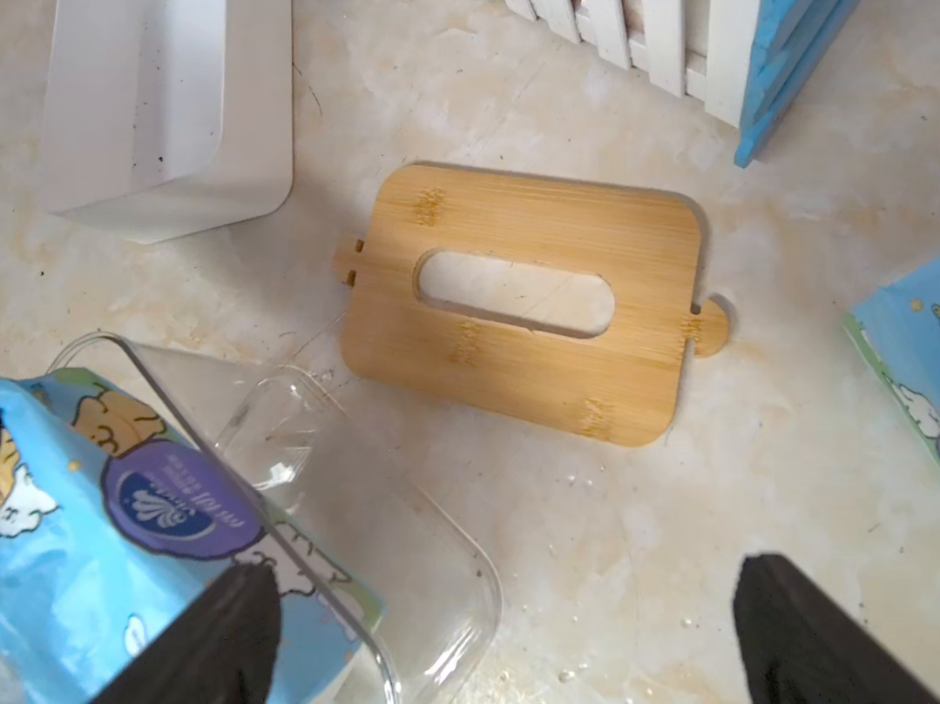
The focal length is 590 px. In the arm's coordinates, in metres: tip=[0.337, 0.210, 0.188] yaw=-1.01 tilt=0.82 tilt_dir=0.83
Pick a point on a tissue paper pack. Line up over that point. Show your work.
Tissue paper pack: at (920, 330)
Spot straight below the gripper: (610, 527)
Offset right in the image ≈ 0.110 m
Offset up in the image ≈ 0.063 m
Image right, in the arm's axes = (cos(yaw), sin(yaw)) = (cos(-1.01), sin(-1.01)) = (0.532, -0.847)
Image up, in the arm's axes = (-sin(yaw), cos(yaw)) = (0.847, 0.532)
Move = offset right × image right + offset up × image up = 0.110 × (0.532, -0.847) + 0.063 × (0.847, 0.532) = (0.112, -0.060) m
Target = tip + move = (0.337, 0.210) + (0.112, -0.060) = (0.449, 0.150) m
Distance to move = √(0.112² + (-0.060)²) = 0.127 m
Lined up before moving (within 0.02 m)? 0.127 ≥ 0.02, so no
